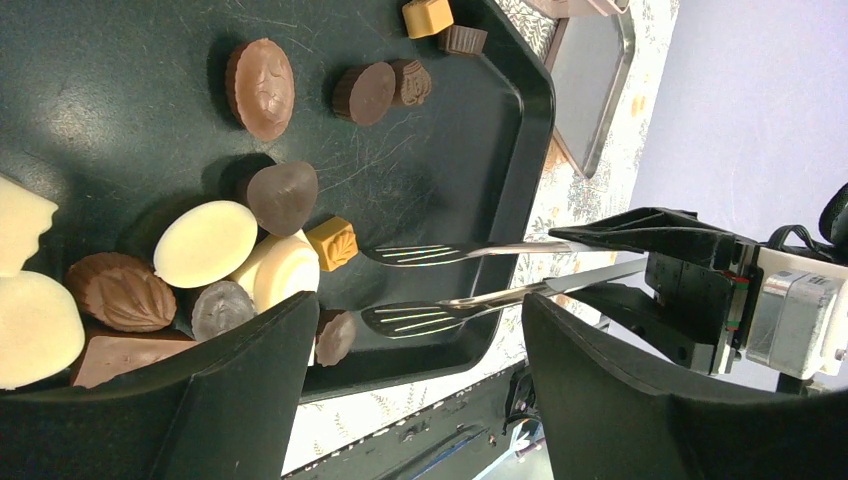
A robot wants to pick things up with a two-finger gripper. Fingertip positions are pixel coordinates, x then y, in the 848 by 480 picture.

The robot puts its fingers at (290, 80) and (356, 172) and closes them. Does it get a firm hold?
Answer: No

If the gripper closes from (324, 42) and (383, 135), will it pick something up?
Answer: Yes

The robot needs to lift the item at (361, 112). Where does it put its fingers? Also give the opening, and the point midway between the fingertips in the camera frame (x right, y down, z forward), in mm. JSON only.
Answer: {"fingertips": [[331, 53], [378, 127]], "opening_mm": 46, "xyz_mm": [-35, -76, 215]}

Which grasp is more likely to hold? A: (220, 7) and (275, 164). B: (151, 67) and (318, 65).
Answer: B

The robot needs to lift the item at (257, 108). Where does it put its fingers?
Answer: [[190, 93], [300, 93]]

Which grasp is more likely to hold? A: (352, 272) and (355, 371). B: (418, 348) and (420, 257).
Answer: B

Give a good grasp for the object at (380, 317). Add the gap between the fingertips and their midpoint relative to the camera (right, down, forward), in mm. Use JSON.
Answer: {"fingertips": [[422, 261], [426, 340]], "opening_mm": 57, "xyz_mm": [-1, 36, 265]}

